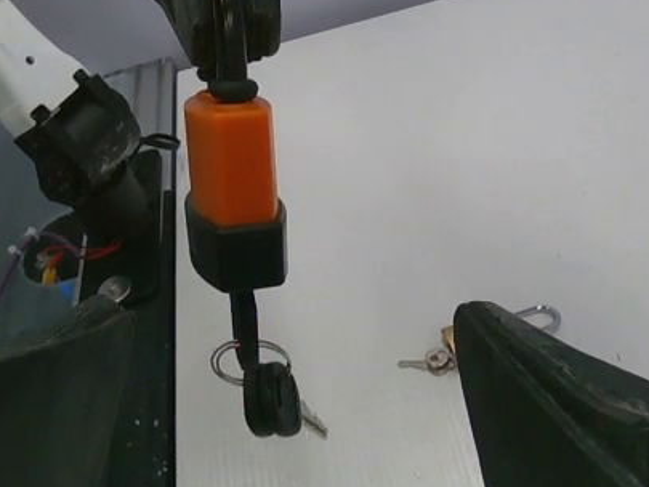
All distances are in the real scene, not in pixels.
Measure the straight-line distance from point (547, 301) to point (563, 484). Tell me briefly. The distance is about 0.383 metres.
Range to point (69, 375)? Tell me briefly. Somewhere near 0.108 metres.
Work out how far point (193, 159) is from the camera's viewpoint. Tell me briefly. 0.141 metres, roughly.
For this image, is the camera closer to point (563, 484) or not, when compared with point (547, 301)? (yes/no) yes
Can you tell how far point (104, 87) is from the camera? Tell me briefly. Point (104, 87) sits about 0.491 metres away.
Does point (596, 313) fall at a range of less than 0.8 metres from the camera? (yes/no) yes
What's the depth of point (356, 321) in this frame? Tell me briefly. I'd say 0.473 metres.
